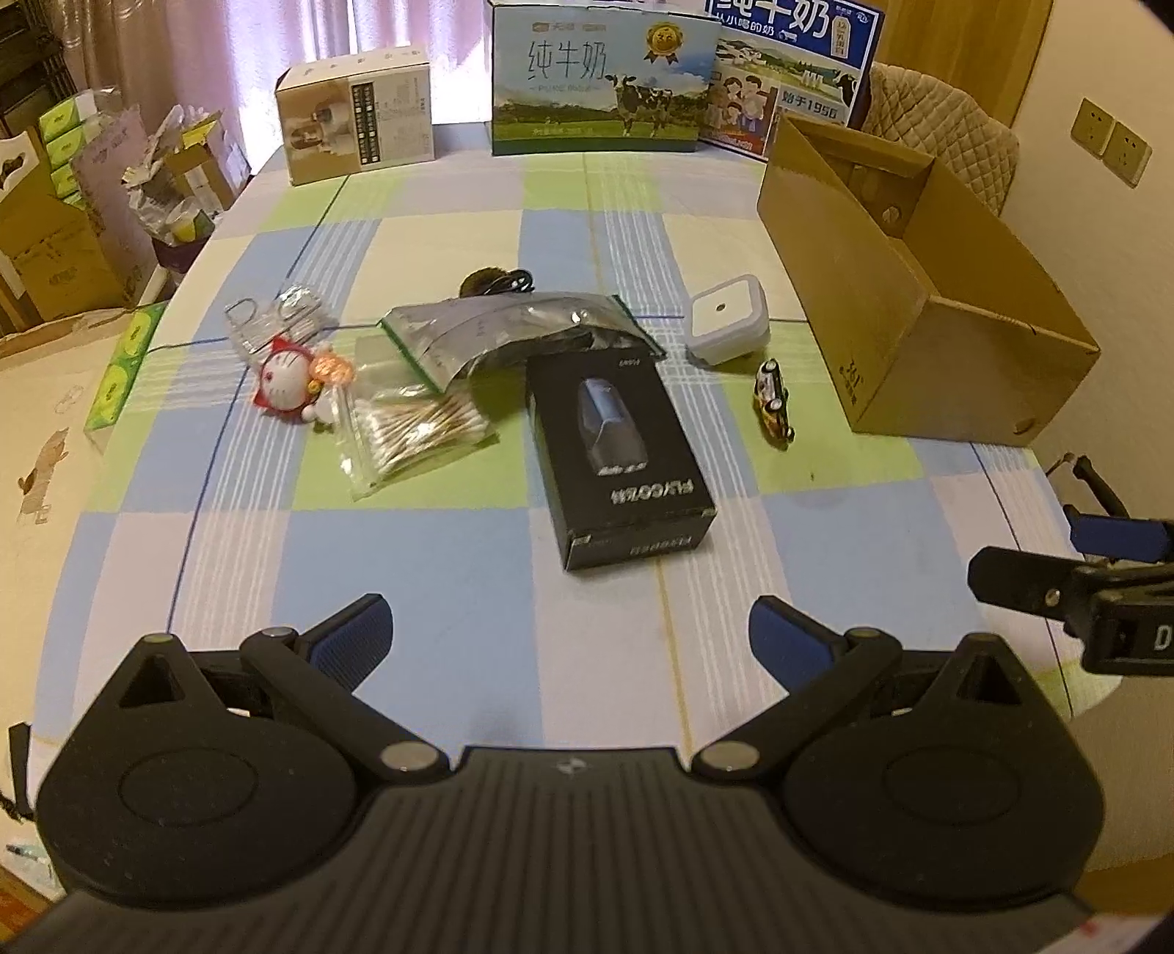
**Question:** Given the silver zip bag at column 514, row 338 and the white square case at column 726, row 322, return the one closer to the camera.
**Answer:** That's the silver zip bag.

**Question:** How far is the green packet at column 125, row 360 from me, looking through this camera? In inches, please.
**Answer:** Somewhere near 24 in.

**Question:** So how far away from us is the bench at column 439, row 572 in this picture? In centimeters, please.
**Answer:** I'd say 29 cm.

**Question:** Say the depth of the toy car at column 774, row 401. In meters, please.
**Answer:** The camera is 0.34 m from the toy car at column 774, row 401.

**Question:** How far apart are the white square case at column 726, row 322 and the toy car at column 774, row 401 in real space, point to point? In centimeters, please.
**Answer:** Around 7 cm, point to point.

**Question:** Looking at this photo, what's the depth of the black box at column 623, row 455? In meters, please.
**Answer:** 0.29 m or so.

